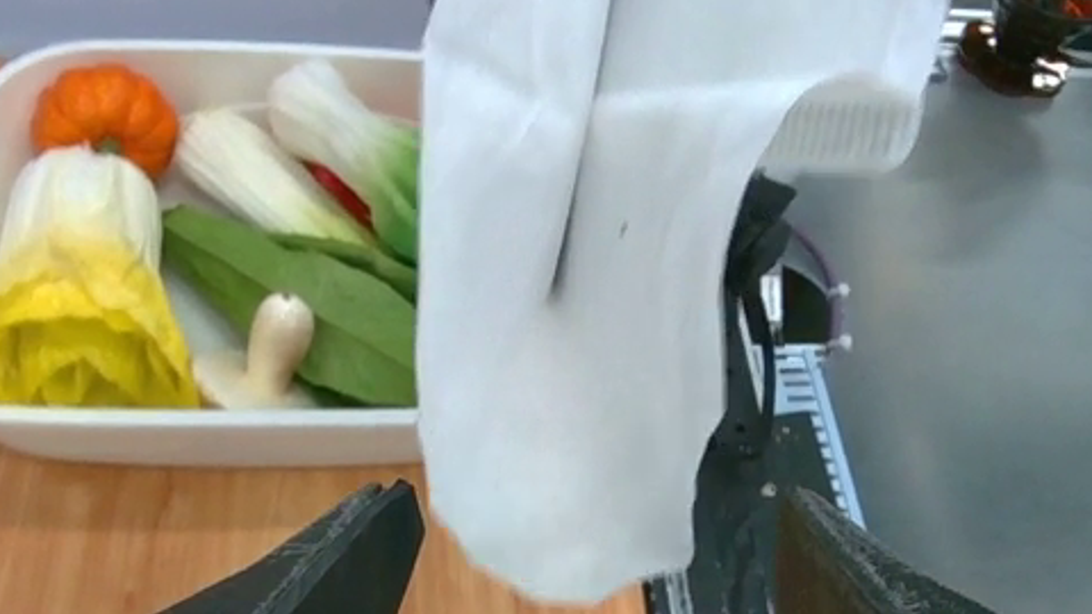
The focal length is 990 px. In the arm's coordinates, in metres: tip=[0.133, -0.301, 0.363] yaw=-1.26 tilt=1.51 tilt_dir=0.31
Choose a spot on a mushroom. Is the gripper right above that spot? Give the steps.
Mushroom: pixel (244, 380)
Spot straight below the gripper: (584, 506)
Offset right in the image ≈ -0.156 m
Offset up in the image ≈ 0.228 m
Image right, in the arm's axes = (cos(yaw), sin(yaw)) = (cos(-1.26), sin(-1.26)) = (0.306, -0.952)
Image up, in the arm's axes = (-sin(yaw), cos(yaw)) = (0.952, 0.306)
Move = offset right × image right + offset up × image up = -0.156 × (0.306, -0.952) + 0.228 × (0.952, 0.306) = (0.169, 0.218) m
Target = tip + move = (0.133, -0.301) + (0.169, 0.218) = (0.302, -0.083) m
Distance to move = √(0.169² + 0.218²) = 0.276 m
Lined up (within 0.02 m)? 0.276 ≥ 0.02, so no
